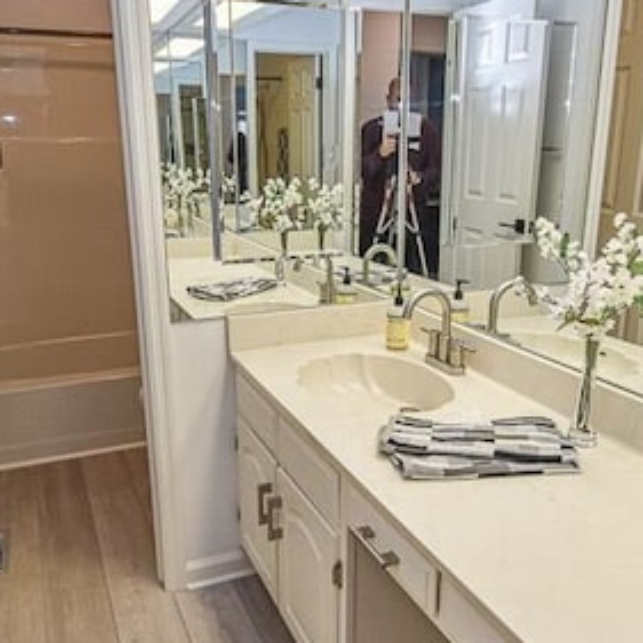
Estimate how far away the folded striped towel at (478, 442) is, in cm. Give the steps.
Edges: (377, 445), (577, 445)
True span ≈ 38.2 cm
Apparent span = 577 - 377 = 200 px
Focal length ≈ 620 px
Depth = focal length × true span / apparent span = 620 × 38.2 / 200 = 118.4 cm
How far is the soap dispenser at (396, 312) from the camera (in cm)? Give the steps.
Edges: (400, 281), (396, 351)
True span ≈ 21.1 cm
Apparent span = √((400 - 396)² + (351 - 281)²) = 70 px
Depth = focal length × true span / apparent span = 620 × 21.1 / 70 = 186.9 cm
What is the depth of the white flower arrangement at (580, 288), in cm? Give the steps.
Edges: (535, 246), (626, 310)
True span ≈ 22.8 cm
Apparent span = √((626 - 535)² + (310 - 246)²) = 111 px
Depth = focal length × true span / apparent span = 620 × 22.8 / 111 = 127.4 cm
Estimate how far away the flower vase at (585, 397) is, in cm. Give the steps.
Edges: (588, 332), (582, 447)
True span ≈ 24.1 cm
Apparent span = √((588 - 582)² + (447 - 332)²) = 115 px
Depth = focal length × true span / apparent span = 620 × 24.1 / 115 = 129.9 cm
